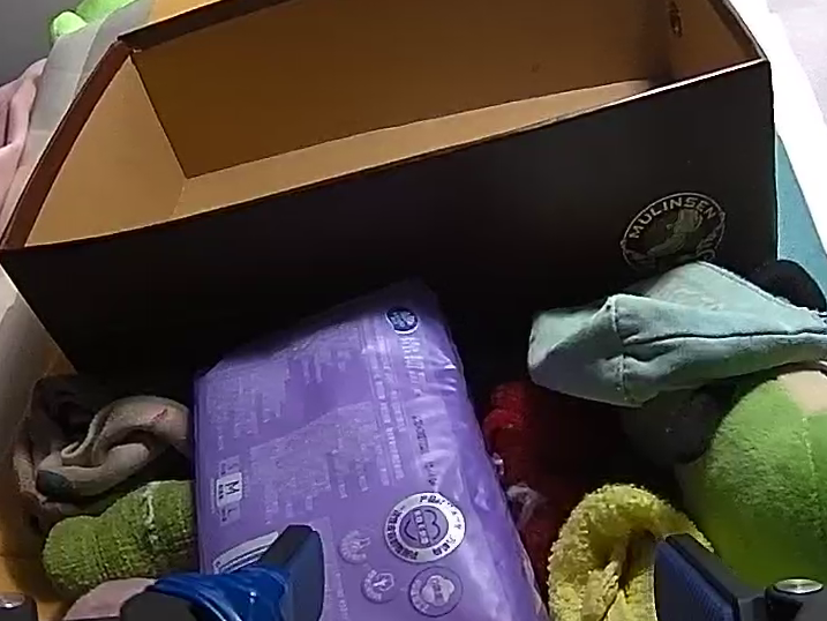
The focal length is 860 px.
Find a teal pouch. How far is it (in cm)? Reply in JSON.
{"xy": [675, 326], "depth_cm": 24.4}
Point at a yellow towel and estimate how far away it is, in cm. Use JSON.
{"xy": [603, 569], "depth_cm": 25.3}
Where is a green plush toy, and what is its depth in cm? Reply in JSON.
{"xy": [812, 476], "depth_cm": 21.4}
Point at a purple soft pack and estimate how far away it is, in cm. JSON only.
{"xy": [362, 476], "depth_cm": 25.6}
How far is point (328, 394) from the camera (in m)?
0.285
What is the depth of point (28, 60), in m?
0.773
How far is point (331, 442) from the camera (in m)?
0.270
